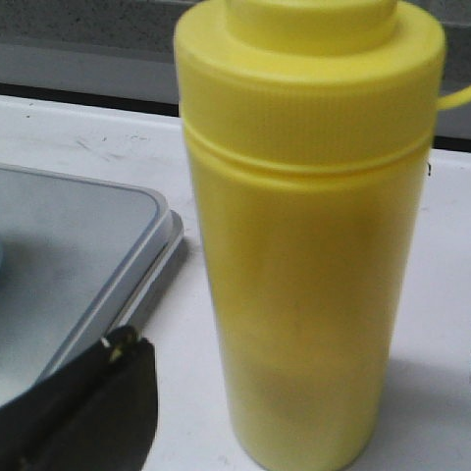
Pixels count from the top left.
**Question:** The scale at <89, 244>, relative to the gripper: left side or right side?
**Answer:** left

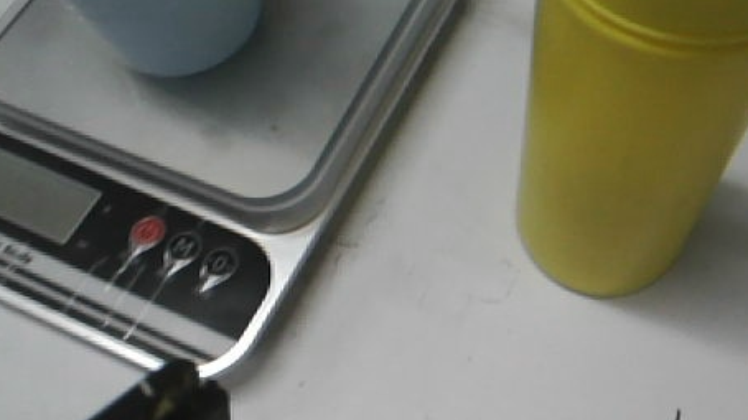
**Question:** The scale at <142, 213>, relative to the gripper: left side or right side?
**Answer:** left

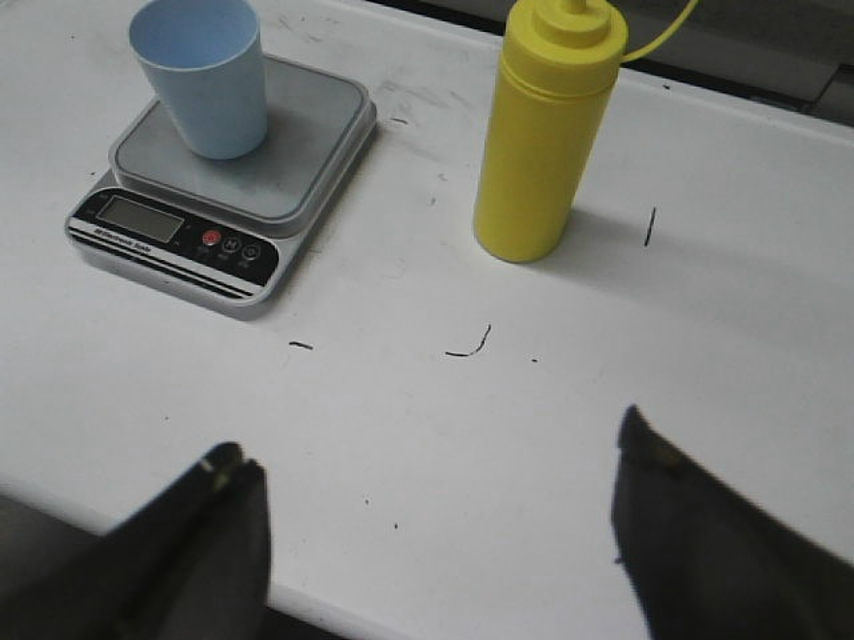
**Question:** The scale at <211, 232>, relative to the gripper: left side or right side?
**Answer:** left

